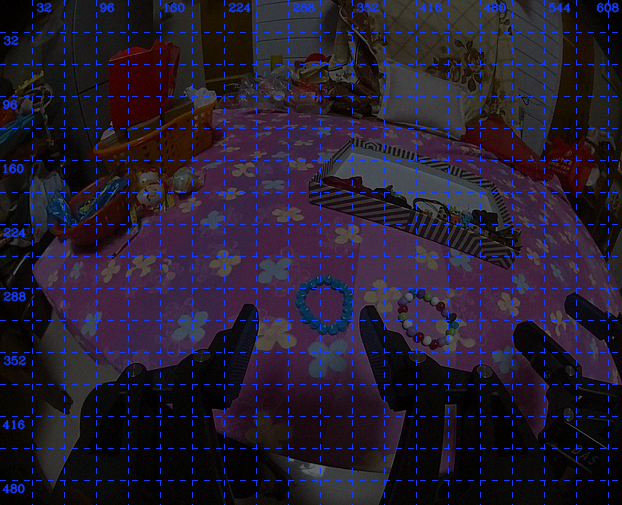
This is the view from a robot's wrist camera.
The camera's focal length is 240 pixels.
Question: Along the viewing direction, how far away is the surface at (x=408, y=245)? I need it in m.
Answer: 0.292

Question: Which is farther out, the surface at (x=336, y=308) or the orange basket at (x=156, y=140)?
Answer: orange basket at (x=156, y=140)

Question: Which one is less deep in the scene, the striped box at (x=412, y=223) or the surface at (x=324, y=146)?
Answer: striped box at (x=412, y=223)

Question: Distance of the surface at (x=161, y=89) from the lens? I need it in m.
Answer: 0.335

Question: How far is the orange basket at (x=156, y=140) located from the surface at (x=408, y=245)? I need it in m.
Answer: 0.465

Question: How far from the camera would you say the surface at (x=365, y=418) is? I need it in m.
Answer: 0.156

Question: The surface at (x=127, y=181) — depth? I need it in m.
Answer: 0.288

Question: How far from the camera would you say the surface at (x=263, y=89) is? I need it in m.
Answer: 0.839

